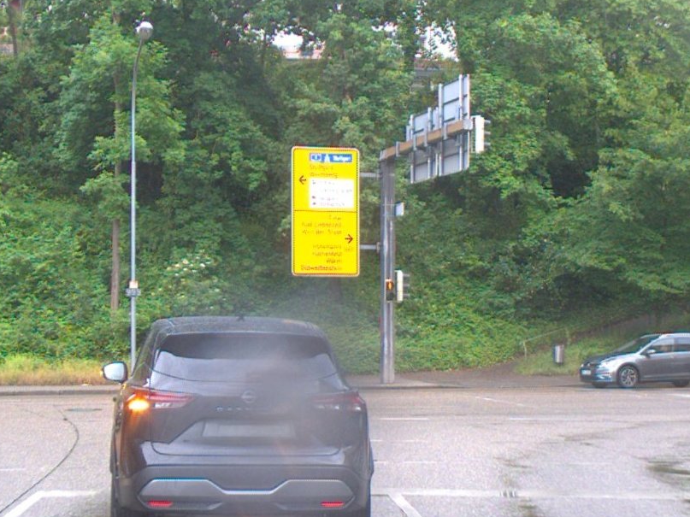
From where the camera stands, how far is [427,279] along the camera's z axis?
4854cm

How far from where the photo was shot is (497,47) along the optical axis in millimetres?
51055

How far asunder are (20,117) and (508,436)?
38.5m

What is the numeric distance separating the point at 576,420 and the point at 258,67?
33785mm

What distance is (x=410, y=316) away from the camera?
4676 cm

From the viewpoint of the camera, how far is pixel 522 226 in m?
53.8

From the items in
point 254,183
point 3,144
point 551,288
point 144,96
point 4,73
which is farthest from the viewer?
point 4,73

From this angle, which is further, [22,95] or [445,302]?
[22,95]

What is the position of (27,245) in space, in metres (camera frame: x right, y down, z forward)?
(-10.04, -0.40, 43.41)

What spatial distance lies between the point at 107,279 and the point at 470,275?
42.5 ft

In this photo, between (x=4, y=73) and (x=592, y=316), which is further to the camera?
(x=4, y=73)

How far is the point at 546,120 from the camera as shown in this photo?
5805cm

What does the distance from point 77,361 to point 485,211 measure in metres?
17.3

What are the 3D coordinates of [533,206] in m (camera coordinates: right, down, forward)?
(6.63, -1.73, 49.05)

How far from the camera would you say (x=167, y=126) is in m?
42.3

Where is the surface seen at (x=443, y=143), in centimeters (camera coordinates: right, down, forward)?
(260, -289, 3690)

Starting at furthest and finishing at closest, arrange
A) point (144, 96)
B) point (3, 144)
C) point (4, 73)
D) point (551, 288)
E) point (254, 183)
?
point (4, 73), point (3, 144), point (551, 288), point (254, 183), point (144, 96)

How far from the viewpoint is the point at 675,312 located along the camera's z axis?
4511 cm

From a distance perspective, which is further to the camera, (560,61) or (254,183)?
(560,61)

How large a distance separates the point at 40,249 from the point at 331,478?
36340mm

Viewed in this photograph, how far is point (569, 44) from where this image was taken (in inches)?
1911

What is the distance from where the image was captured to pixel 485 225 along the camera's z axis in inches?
2007

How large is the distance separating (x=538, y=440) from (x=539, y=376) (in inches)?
919
